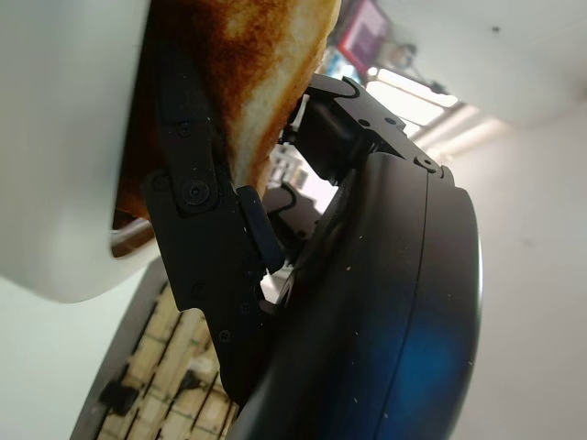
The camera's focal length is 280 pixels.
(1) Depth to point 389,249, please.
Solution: around 6.2 cm
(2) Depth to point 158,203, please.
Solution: around 7.5 cm
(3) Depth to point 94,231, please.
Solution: around 8.4 cm
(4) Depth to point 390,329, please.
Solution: around 5.6 cm
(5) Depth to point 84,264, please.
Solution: around 8.8 cm
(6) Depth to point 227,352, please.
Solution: around 7.0 cm
